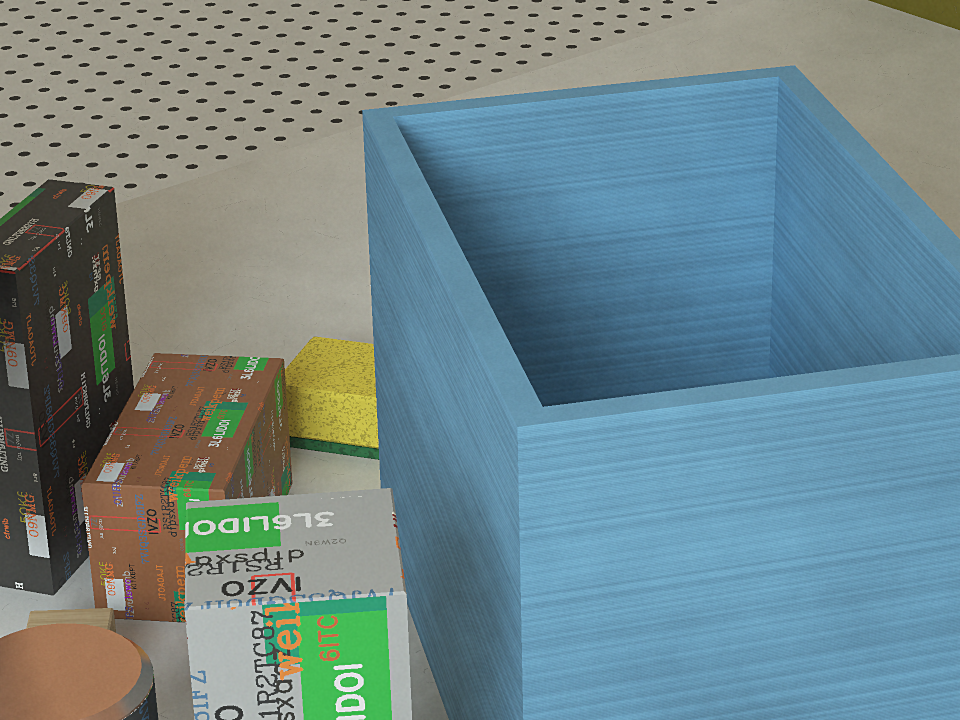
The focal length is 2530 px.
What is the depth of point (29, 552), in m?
1.167
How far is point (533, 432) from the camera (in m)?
0.855
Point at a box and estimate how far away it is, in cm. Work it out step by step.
Pixel: (57, 373)
Opposite edges: (66, 581), (67, 181)
Apparent size = sqrt((67 - 66)**2 + (581 - 181)**2) = 400 px
Real size ~ 18.7 cm
Distance = focal length * real size / apparent size = 2530 * 18.7 / 400 = 118.3 cm
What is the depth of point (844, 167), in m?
1.065
